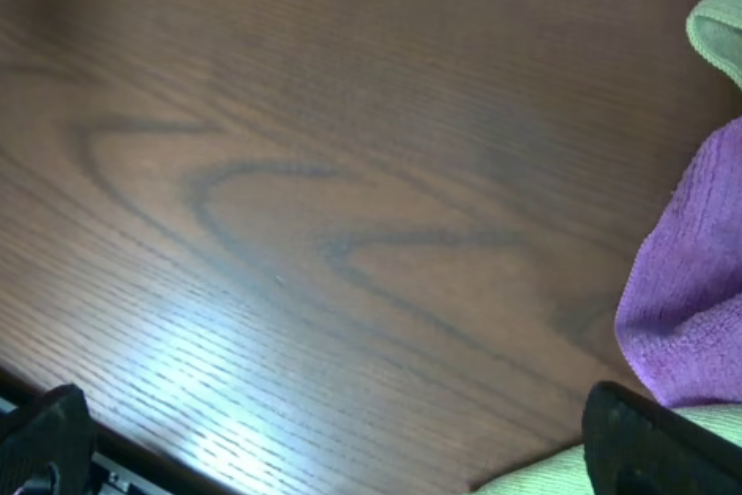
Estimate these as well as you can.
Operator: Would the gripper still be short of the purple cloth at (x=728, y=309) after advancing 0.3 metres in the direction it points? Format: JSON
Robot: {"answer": false}
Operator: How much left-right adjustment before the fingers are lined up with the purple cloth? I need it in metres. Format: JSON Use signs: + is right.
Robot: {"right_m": 0.18}
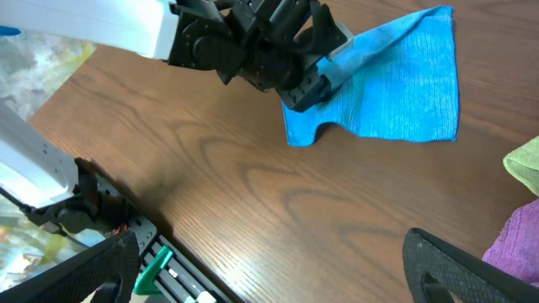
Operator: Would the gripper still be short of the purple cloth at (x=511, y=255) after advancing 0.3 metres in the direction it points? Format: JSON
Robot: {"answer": false}
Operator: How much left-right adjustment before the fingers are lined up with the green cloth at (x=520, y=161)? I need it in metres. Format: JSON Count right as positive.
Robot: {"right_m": 0.31}
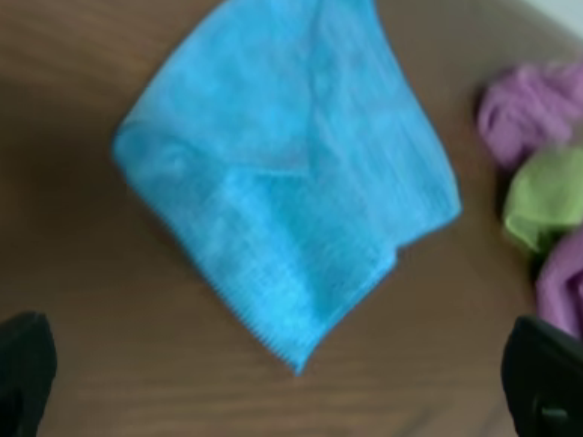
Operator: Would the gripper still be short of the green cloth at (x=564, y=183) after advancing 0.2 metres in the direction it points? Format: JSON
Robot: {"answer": true}
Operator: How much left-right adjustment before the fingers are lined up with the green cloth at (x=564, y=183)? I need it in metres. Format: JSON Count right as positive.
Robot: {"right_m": 0.27}
